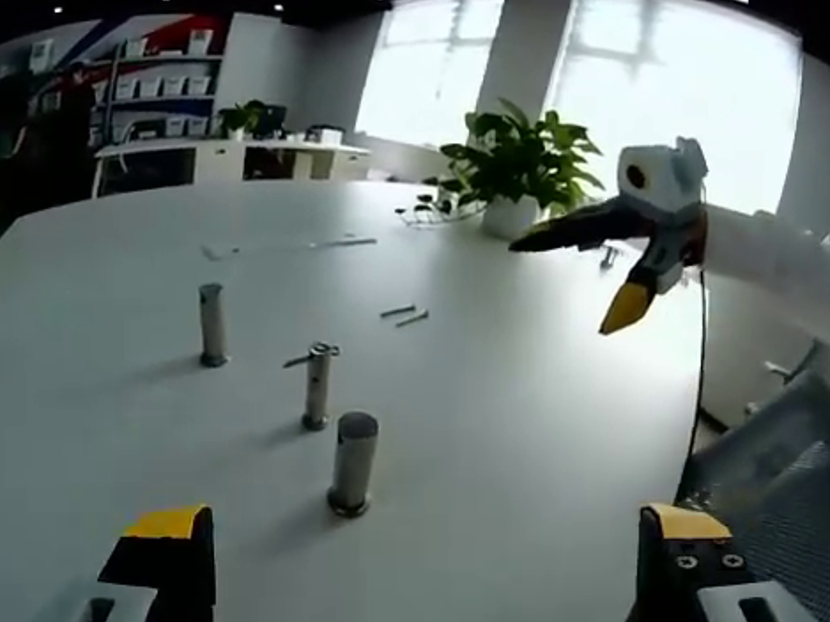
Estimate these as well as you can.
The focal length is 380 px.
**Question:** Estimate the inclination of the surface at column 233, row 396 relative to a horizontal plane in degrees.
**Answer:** 0

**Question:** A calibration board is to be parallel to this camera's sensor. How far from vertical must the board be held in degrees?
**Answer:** 26

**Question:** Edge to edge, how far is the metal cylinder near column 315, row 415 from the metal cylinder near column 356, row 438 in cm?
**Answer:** 5.4

